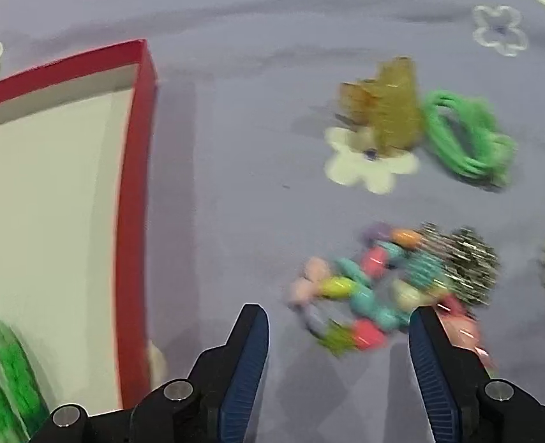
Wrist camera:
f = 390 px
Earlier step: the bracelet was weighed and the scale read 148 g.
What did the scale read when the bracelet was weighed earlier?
148 g
Camera-wise, the point located at [141, 153] or pixel [339, 318], which is closer?
pixel [339, 318]
Can you measure pixel [284, 219] to the point located at [141, 153] in inches? No need to be exact. Leave out the unit.
3
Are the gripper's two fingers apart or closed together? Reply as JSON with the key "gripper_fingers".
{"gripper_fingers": "apart"}
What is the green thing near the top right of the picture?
A green loop, like a coiled band
Pixel [457, 323] is how far from pixel [6, 249] in inches? No need to be exact. Leave out the unit.
8
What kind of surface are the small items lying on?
A plain grey surface with pale flower shapes
